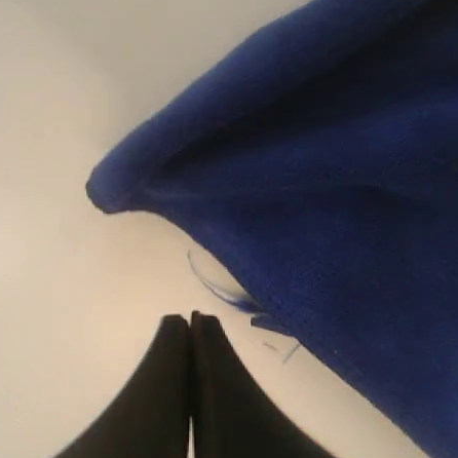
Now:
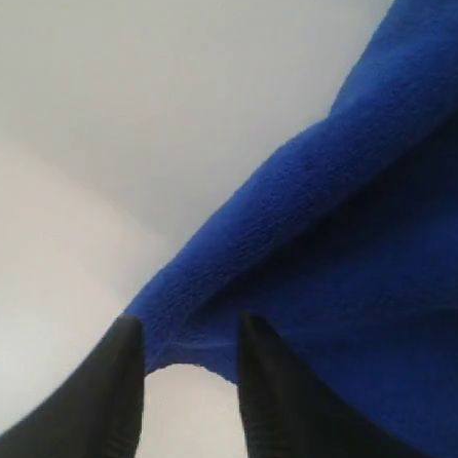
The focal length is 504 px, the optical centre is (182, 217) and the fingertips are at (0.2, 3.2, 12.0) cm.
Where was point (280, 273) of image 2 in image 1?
[239, 136]
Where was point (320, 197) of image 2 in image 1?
[287, 74]
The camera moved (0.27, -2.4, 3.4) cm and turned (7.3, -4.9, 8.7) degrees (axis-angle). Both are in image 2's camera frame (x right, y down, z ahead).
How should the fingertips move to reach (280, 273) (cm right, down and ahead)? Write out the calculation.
Match in image 1: (239, 136)
Lens distortion: small
Without the rotation = (239, 136) rotated by (-7.3, 4.9, -8.7) degrees = (274, 189)
Parallax in y = 189 - 273 = -84 px
Pixels from centre = 189 - 217 = -28 px
Depth = (focal length * move down - pixels from centre * move ahead) / parallax = (504 * (-2.4) - (-28) * 3.4) / (-84) = (-1209.6 - (-95.2)) / (-84) = -1114.4 / (-84) = 13.3 cm
Right of the camera = (x - centre x) * depth / focal length = (280 - 182) * 13.3 / 504 = 2.6 cm
Down from the camera = (y - centre y) * depth / focal length = (273 - 217) * 13.3 / 504 = 1.5 cm
From the fingertips = (right, down, depth) - fingertips = (2.6, 1.5, 13.3) - (0.2, 3.2, 12.0) = (2.4, -1.7, 1.3) cm
Is that point where the fingertips would close? no
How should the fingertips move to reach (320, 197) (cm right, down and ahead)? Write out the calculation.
Match in image 1: (287, 74)
Lens distortion: small
Without the rotation = (287, 74) rotated by (-7.3, 4.9, -8.7) degrees = (311, 122)
Parallax in y = 122 - 197 = -75 px
Pixels from centre = 122 - 217 = -95 px
Depth = (focal length * move down - pixels from centre * move ahead) / parallax = (504 * (-2.4) - (-95) * 3.4) / (-75) = (-1209.6 - (-323)) / (-75) = -886.6 / (-75) = 11.8 cm
Right of the camera = (x - centre x) * depth / focal length = (320 - 182) * 11.8 / 504 = 3.2 cm
Down from the camera = (y - centre y) * depth / focal length = (197 - 217) * 11.8 / 504 = -0.5 cm
From the fingertips = (right, down, depth) - fingertips = (3.2, -0.5, 11.8) - (0.2, 3.2, 12.0) = (3.0, -3.7, -0.2) cm
Is that point where the fingertips would close? no
